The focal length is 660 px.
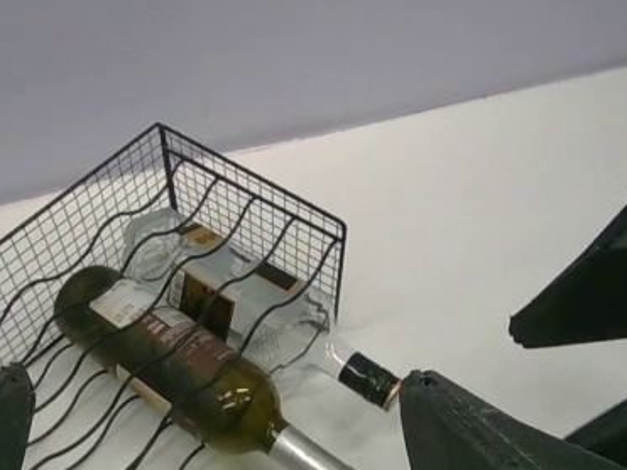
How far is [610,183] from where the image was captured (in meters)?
0.79

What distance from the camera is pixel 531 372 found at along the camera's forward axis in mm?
603

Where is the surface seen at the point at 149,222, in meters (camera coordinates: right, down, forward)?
(-0.150, -0.011, 0.597)

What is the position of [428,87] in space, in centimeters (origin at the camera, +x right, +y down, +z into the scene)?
(13.7, -17.8, 84.6)

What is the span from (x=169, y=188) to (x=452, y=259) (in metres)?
0.29

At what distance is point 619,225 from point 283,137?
1.925 ft

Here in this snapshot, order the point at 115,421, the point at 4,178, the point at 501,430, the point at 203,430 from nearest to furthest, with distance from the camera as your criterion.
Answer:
1. the point at 501,430
2. the point at 203,430
3. the point at 115,421
4. the point at 4,178

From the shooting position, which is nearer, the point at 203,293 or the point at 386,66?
the point at 203,293

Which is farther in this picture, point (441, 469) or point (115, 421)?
point (115, 421)

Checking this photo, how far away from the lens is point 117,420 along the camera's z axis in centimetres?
53.7

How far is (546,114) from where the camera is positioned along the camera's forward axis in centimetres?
87.1

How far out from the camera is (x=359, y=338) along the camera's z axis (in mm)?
616

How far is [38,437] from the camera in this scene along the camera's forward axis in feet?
1.71

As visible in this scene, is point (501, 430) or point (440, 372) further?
point (440, 372)

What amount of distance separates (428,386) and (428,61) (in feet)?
2.40

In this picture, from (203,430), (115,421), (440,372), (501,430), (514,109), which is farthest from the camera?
(514,109)

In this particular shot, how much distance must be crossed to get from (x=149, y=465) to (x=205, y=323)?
0.12 meters

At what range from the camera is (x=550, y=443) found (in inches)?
3.90

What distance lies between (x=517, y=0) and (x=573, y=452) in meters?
0.79

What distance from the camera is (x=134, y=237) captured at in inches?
23.02

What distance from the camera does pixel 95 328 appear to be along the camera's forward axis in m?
0.52

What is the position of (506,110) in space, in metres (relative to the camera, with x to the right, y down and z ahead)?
(0.238, -0.152, 0.871)

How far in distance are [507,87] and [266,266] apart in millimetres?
491
